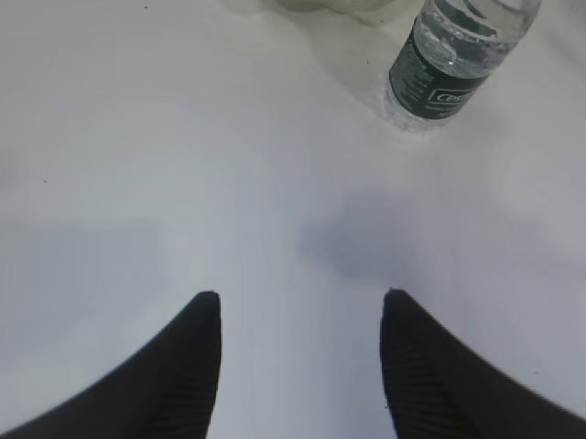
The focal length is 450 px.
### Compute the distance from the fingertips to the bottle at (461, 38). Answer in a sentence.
From the fingertips, the distance to the bottle at (461, 38) comes to 206 mm.

